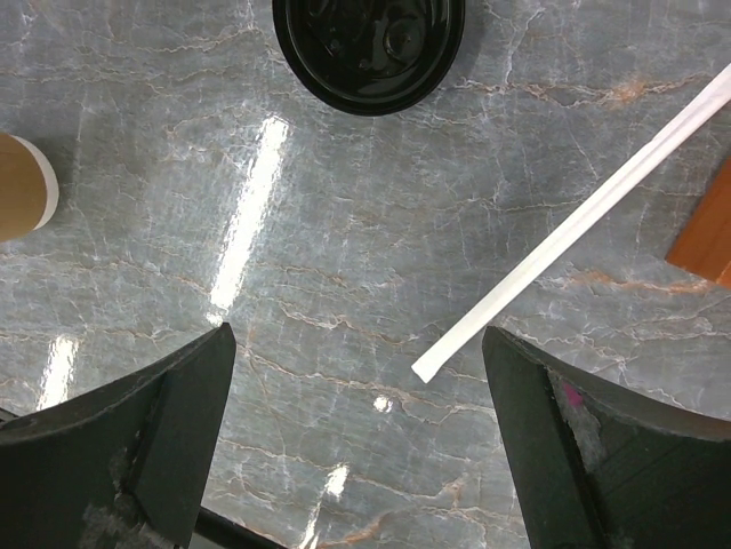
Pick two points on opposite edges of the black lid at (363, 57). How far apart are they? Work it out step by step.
True size ~ 8.2 cm
Edges: (286, 57), (454, 57)
Size in pixels = 454 - 286 = 168 px
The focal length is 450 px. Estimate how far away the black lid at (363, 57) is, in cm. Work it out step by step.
Depth = focal length * true size / size in pixels = 450 * 8.2 / 168 = 22.0 cm
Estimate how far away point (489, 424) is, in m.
0.285
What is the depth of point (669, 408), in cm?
8.1
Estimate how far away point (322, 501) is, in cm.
32.0
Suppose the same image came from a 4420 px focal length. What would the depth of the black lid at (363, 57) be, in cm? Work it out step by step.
Depth = focal length * true size / size in pixels = 4420 * 8.2 / 168 = 215.7 cm
